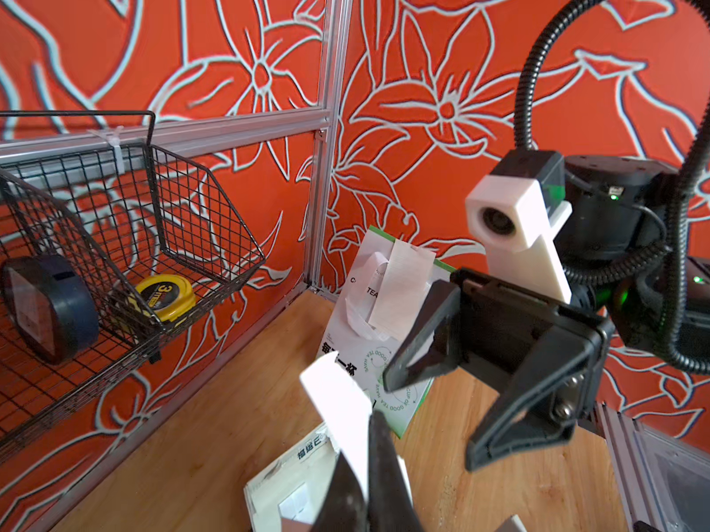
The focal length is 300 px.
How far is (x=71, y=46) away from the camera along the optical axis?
256 millimetres

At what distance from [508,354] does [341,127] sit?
56.7cm

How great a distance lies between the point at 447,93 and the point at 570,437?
52.5 cm

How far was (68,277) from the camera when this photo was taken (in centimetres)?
22.8

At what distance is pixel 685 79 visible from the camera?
382mm

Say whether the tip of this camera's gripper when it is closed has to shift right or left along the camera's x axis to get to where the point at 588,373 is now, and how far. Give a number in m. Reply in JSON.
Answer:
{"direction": "right", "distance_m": 0.113}

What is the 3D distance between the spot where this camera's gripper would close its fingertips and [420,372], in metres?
0.120

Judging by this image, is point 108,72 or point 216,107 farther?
point 216,107

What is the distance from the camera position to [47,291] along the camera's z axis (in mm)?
219

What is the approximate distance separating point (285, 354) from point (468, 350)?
0.464 meters

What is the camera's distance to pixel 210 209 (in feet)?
1.471

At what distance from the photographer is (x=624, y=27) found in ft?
1.279

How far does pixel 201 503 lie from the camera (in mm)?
413

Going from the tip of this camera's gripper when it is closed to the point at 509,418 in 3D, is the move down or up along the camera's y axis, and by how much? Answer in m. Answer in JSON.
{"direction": "down", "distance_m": 0.019}

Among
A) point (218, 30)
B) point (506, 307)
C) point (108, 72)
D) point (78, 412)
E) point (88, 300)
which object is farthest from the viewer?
point (78, 412)

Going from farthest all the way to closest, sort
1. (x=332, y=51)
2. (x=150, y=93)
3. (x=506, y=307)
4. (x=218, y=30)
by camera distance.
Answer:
(x=332, y=51) > (x=218, y=30) > (x=150, y=93) > (x=506, y=307)

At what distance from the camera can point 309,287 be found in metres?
0.834

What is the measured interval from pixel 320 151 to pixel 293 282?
323 millimetres

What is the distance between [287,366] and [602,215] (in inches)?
21.41

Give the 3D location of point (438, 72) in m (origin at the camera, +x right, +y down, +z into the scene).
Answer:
(0.148, -0.323, 0.515)

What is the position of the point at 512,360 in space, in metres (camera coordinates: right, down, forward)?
(0.103, 0.058, 0.193)

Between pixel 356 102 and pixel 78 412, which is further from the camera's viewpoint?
pixel 356 102

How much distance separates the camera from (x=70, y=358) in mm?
239

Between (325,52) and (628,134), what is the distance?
1.725ft

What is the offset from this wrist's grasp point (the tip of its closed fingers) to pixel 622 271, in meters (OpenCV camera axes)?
(0.169, -0.044, 0.089)

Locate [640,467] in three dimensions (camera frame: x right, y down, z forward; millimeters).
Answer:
(532, 351, 542)

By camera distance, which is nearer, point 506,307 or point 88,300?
point 506,307
